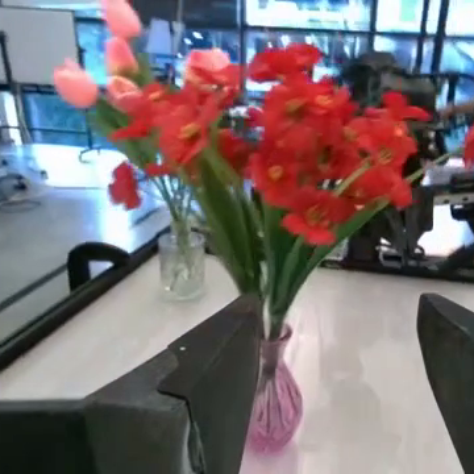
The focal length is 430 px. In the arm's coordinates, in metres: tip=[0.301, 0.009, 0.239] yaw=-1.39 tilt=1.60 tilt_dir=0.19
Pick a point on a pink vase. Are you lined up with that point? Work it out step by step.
Pink vase: at (277, 407)
Spot straight below the gripper: below the picture
Offset right in the picture ≈ -0.018 m
Offset up in the picture ≈ 0.185 m
Picture right, in the arm's axes = (cos(yaw), sin(yaw)) = (cos(-1.39), sin(-1.39)) = (0.180, -0.984)
Picture up, in the arm's axes = (-sin(yaw), cos(yaw)) = (0.984, 0.180)
Move = offset right * picture right + offset up * picture up = -0.018 * (0.180, -0.984) + 0.185 * (0.984, 0.180) = (0.179, 0.051) m
Target = tip + move = (0.301, 0.009) + (0.179, 0.051) = (0.480, 0.060) m
Distance to move = sqrt(0.179^2 + 0.051^2) = 0.186 m
Lined up (within 0.02 m)? 0.186 >= 0.02, so no
